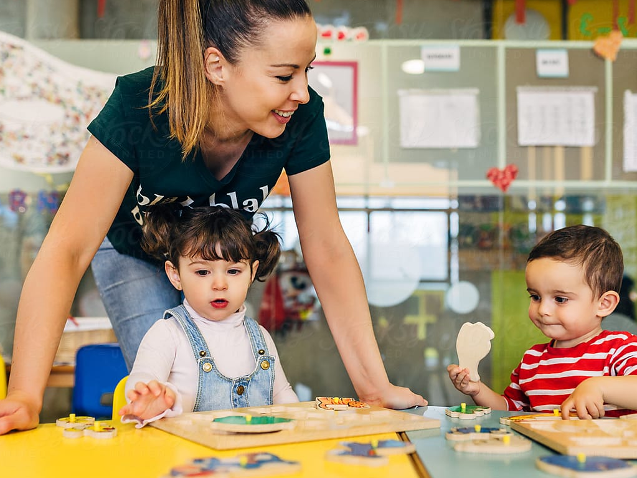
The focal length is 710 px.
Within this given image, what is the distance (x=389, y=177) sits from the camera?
285cm

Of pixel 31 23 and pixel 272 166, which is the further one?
pixel 31 23

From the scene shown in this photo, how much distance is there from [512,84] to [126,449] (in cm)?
252

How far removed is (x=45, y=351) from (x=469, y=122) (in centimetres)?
226

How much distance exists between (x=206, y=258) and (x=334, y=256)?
8.3 inches

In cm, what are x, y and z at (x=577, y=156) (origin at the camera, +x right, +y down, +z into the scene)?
(105, -33, 284)

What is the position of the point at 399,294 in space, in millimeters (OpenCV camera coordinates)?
(325, 223, 2846)

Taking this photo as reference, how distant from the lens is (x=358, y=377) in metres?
1.07

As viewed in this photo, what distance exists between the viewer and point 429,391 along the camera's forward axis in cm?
282

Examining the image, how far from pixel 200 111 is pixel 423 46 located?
1.98 m

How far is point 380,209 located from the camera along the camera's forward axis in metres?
2.84

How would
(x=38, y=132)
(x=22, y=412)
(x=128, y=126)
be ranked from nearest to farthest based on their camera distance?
1. (x=22, y=412)
2. (x=128, y=126)
3. (x=38, y=132)

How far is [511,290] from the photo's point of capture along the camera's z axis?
112 inches

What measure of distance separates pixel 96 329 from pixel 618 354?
210cm

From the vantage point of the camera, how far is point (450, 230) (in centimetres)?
286

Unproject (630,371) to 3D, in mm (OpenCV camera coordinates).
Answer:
(449, 191, 1012)

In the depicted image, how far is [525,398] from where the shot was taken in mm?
1197

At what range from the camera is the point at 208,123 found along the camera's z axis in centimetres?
113

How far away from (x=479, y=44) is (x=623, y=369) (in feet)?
6.80

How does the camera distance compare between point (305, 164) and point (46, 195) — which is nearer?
point (305, 164)

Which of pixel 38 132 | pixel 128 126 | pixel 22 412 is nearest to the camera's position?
pixel 22 412

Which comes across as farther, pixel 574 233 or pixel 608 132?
pixel 608 132

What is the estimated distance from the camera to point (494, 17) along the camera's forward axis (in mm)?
2869
